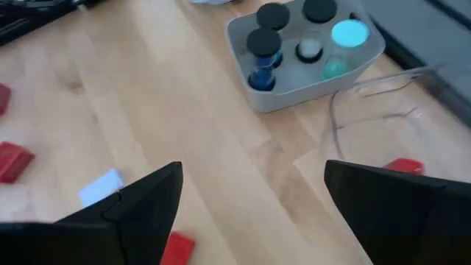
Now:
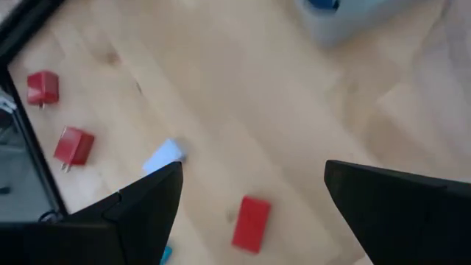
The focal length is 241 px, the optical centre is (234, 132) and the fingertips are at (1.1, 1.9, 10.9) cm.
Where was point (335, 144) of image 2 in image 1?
[258, 195]
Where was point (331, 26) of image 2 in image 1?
[266, 100]
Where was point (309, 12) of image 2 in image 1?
[250, 87]
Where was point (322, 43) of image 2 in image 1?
[259, 110]
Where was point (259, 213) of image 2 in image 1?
[184, 248]
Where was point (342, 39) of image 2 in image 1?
[274, 110]
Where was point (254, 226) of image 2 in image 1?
[177, 260]
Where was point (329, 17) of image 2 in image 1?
[262, 93]
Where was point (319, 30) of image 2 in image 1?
[256, 101]
